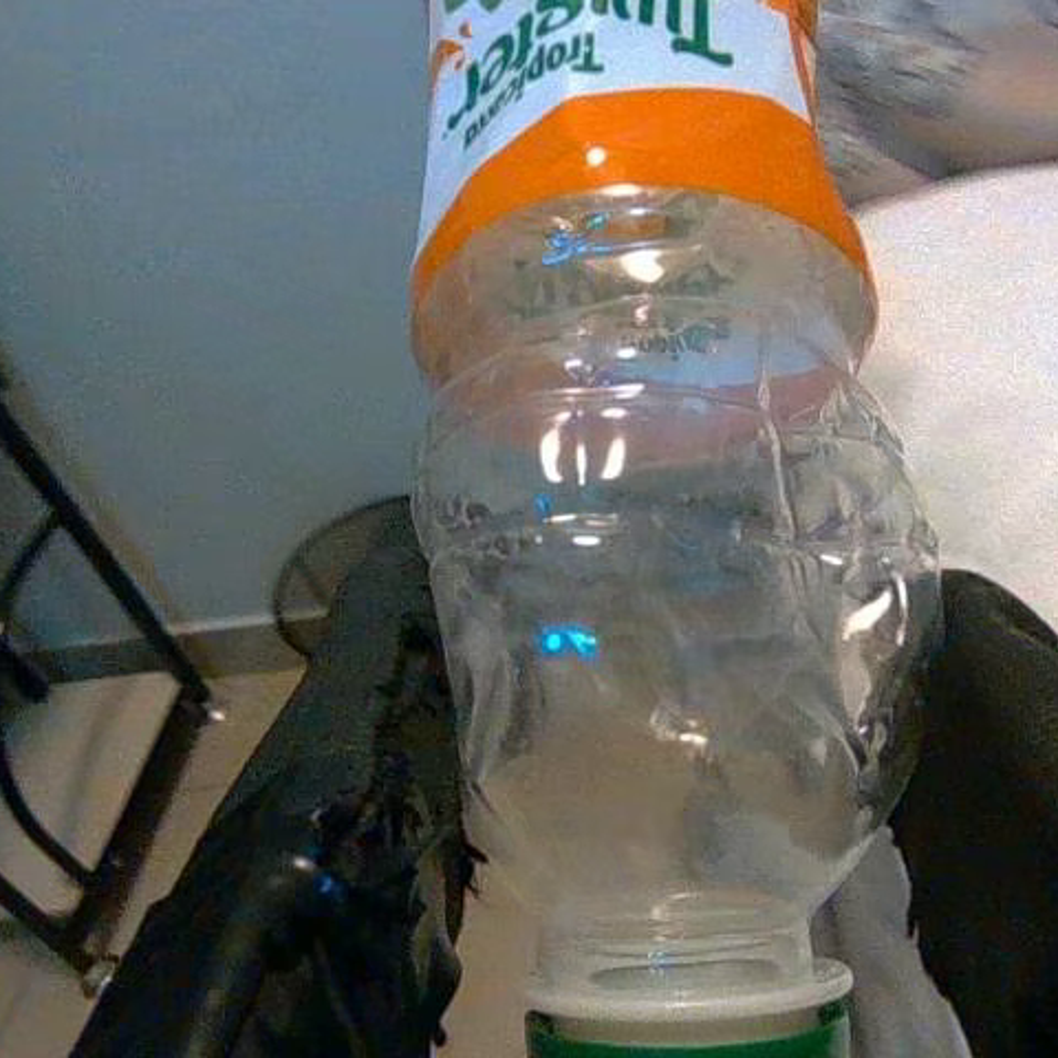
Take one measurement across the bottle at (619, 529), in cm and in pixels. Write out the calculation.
True size ~ 4.7 cm
Opposite edges: (419, 529), (929, 529)
Size in pixels = 929 - 419 = 510 px
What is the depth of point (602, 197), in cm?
7.8
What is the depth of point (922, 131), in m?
0.610
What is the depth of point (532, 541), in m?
0.072
